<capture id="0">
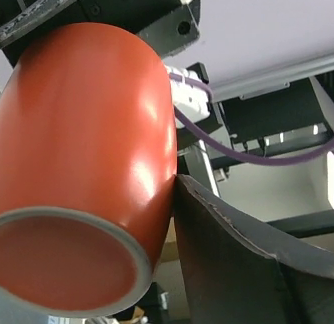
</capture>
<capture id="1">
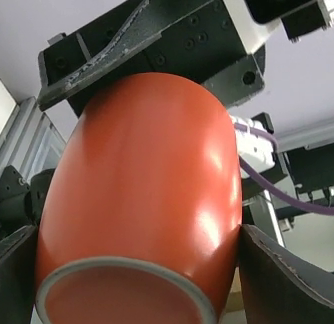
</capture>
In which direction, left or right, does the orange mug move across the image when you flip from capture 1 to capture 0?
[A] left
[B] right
[A]
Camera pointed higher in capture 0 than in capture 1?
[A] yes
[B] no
[B]
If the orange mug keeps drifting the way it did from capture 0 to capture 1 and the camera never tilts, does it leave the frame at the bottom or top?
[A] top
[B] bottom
[B]
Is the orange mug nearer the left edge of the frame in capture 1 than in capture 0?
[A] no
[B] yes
[A]
